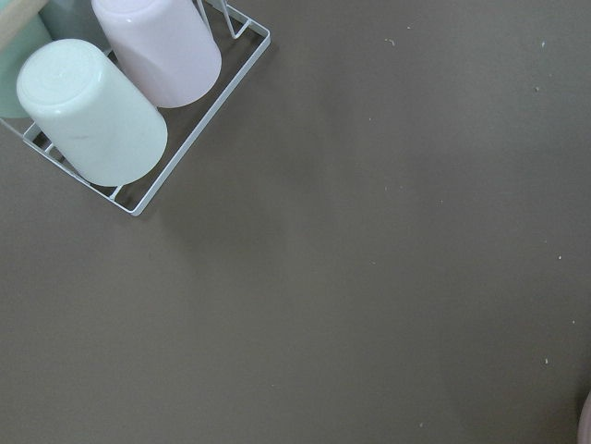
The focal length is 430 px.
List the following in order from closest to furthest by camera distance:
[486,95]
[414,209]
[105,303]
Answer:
1. [105,303]
2. [414,209]
3. [486,95]

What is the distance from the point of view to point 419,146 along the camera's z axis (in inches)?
16.90

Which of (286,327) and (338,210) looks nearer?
(286,327)

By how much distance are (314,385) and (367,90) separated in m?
0.29

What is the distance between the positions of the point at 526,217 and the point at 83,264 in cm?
42.2

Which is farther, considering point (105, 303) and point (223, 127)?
point (223, 127)

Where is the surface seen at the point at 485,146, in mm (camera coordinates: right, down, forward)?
(191, -78, 433)

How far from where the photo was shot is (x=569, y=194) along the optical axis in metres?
0.43

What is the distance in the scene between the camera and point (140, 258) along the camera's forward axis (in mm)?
394

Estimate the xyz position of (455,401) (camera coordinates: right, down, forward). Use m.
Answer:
(0.141, 0.157, 0.380)

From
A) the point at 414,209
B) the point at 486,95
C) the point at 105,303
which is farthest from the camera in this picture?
the point at 486,95

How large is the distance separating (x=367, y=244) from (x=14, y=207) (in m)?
0.33

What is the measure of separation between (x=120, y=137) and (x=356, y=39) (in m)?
0.28

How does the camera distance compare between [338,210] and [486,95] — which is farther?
[486,95]

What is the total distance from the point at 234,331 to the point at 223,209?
0.11m

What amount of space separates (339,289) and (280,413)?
118 mm

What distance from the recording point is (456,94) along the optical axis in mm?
443

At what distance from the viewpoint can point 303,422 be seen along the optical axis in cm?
37.1

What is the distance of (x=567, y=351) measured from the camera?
0.39 m

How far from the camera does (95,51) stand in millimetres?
268

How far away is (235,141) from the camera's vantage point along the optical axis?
1.384ft

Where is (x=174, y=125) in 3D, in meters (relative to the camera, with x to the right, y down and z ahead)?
(-0.119, -0.097, 0.422)

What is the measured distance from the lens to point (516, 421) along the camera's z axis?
1.243ft
